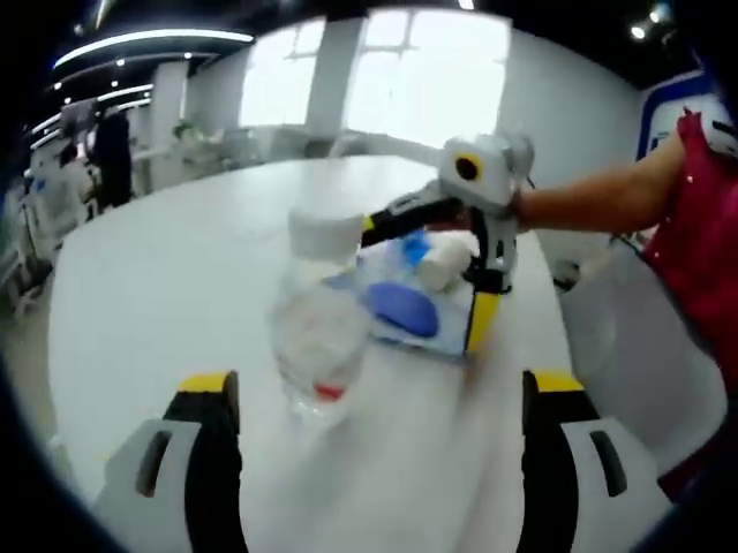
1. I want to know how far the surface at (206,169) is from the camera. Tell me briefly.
2.233 metres from the camera.
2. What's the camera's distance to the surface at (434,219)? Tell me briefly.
About 0.238 metres.
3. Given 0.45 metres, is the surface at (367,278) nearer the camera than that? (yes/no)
yes
